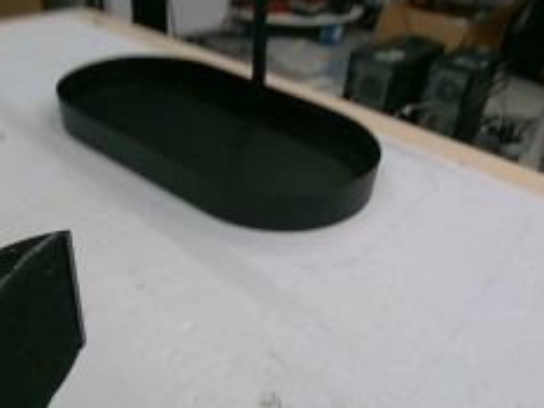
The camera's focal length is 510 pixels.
Query: Need depth of the surface at 419,406 from the camera. [inches] No need to be exact. Reply in plain English.
Result: From where the picture was taken, the surface at 419,406 is about 9 inches away.
Query: How far back from the lens is the surface at 248,145 in inches? No need to be exact. Reply in plain English.
Result: Relative to the camera, the surface at 248,145 sits at a depth of 17 inches.
Query: Tell me how much more distant the surface at 40,36 is than the surface at 421,206. [inches] No need to be exact. Reply in plain English.
Result: Taking the surface at 421,206 as the reference, the surface at 40,36 is farther away by 11 inches.
Query: I'd like the distance from the camera to the surface at 496,45. [inches] No need to be exact. Reply in plain English.
Result: The camera is separated from the surface at 496,45 by 97 inches.
Query: Relative to the camera, is the surface at 176,208 nearer than the surface at 169,150?
Result: yep
Query: Tell me the distance between the surface at 40,36 and the surface at 419,406. [inches] No need to be exact. Reply in plain English.
Result: distance from the surface at 40,36 to the surface at 419,406 is roughly 25 inches
